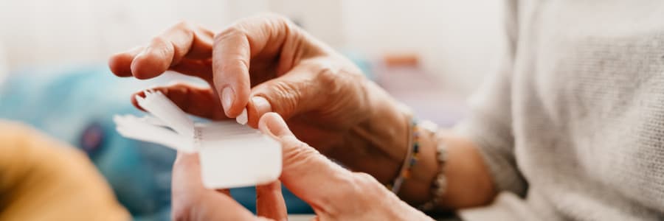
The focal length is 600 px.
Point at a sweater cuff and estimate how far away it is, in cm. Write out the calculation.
Location: (495, 152)
Edges: (471, 117), (524, 195)
Size in pixels = √((524 − 471)² + (195 − 117)²) = 94 px
True size ≈ 6.6 cm
Distance = focal length × true size / size in pixels = 600 × 6.6 / 94 = 42.1 cm
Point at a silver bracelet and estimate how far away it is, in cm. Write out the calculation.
Location: (439, 178)
Edges: (431, 209), (439, 135)
Size in pixels = √((439 − 431)² + (209 − 135)²) = 74 px
True size ≈ 4.8 cm
Distance = focal length × true size / size in pixels = 600 × 4.8 / 74 = 38.9 cm
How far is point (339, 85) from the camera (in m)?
0.315
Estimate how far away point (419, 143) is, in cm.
38.5
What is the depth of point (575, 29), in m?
0.343
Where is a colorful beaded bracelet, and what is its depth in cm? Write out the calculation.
Location: (409, 158)
Edges: (396, 193), (416, 122)
Size in pixels = √((416 − 396)² + (193 − 122)²) = 74 px
True size ≈ 4.7 cm
Distance = focal length × true size / size in pixels = 600 × 4.7 / 74 = 38.1 cm
